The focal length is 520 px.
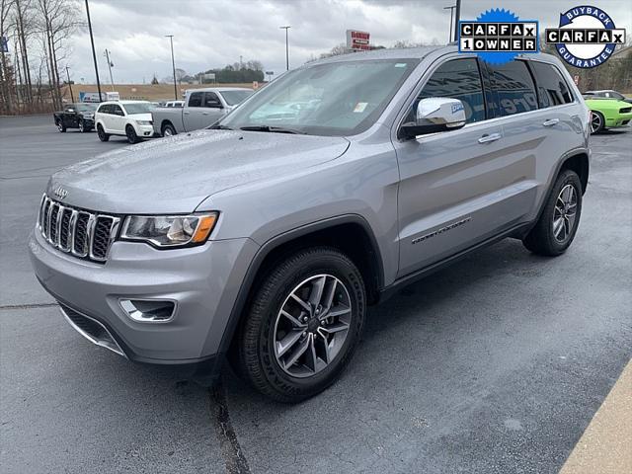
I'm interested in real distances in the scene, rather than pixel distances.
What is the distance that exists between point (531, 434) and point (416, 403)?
0.58 meters

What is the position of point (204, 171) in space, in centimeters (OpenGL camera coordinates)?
(-55, 32, -254)

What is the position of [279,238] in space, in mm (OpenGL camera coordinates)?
(-169, -7, -2418)

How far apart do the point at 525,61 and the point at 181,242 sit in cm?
358

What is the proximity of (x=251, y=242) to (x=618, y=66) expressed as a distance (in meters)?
54.5

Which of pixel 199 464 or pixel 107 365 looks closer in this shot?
pixel 199 464

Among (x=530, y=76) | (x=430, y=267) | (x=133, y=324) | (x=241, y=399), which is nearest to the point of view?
(x=133, y=324)

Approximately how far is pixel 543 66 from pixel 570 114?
501 millimetres

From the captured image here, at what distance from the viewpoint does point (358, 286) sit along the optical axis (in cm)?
291

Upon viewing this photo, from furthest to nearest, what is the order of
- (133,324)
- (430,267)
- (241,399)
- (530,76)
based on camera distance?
(530,76), (430,267), (241,399), (133,324)

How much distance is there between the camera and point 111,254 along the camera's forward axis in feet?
7.42

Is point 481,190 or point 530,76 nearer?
point 481,190

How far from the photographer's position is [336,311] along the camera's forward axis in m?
2.85

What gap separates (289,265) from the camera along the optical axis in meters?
2.53

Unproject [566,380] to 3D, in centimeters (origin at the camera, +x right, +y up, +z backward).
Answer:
(142, -81, -291)

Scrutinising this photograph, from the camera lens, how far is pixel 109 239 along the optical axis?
230cm

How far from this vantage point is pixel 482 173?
12.1ft

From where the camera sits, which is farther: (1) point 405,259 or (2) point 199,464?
(1) point 405,259

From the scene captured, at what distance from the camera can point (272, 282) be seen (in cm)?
246

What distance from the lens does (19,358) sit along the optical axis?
131 inches

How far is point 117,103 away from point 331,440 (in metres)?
20.4

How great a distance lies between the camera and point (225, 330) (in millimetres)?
2332

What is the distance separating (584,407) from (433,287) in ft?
5.79
